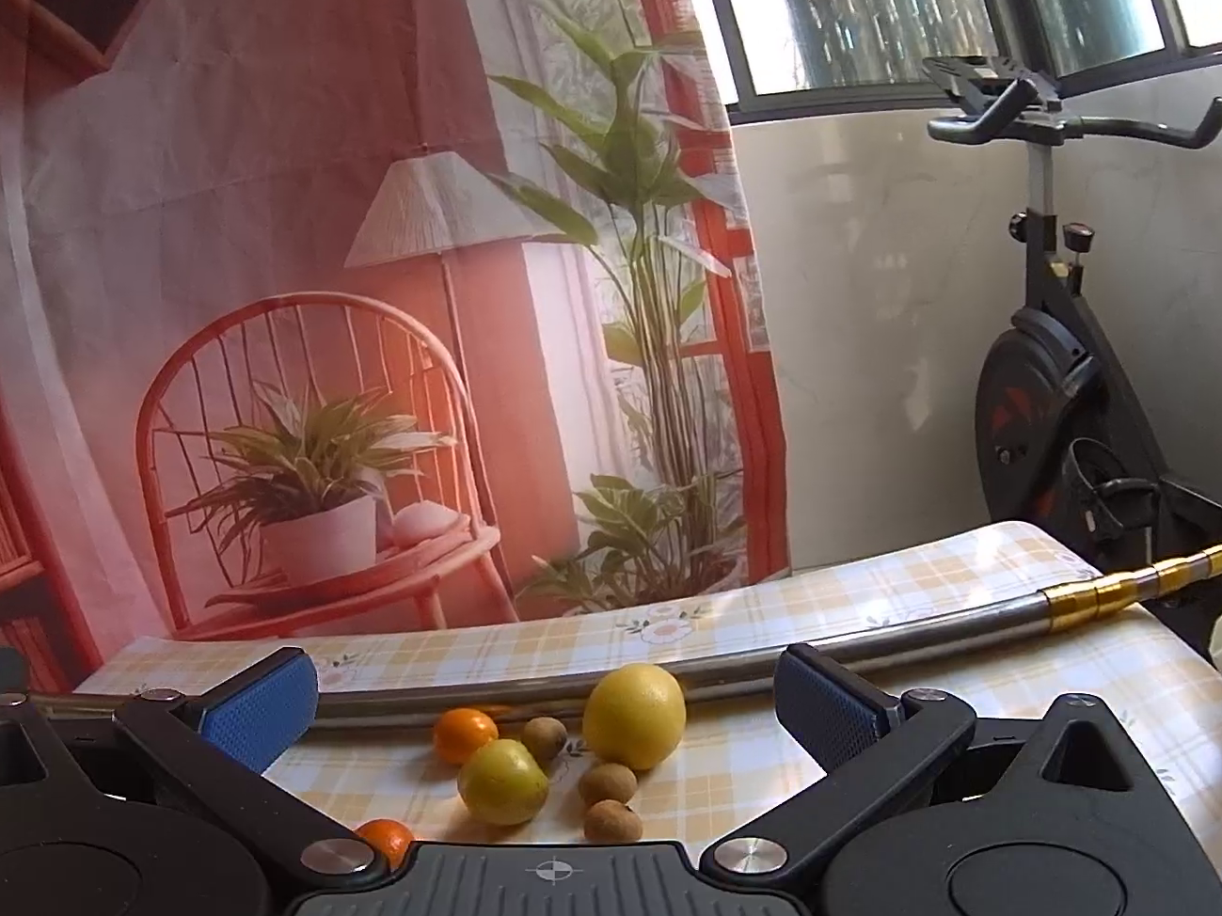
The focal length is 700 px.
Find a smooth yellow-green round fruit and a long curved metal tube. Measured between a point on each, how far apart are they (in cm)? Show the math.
Smooth yellow-green round fruit: pixel (637, 709), depth ~ 35.2 cm
Long curved metal tube: pixel (1060, 608), depth ~ 34.8 cm
Gap across the image ~ 27.6 cm
Depth gap = 35.2 - 34.8 = 0.4 cm
Total distance = sqrt(gap across the image**2 + depth gap**2) = sqrt(27.6**2 + 0.4**2) = 27.6 cm
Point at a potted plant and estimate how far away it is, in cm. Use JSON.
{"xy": [308, 476], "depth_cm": 77.0}
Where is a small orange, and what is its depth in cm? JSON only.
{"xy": [460, 731], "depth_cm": 39.3}
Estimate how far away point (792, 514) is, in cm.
144.5
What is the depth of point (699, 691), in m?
0.398
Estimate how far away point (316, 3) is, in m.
0.651
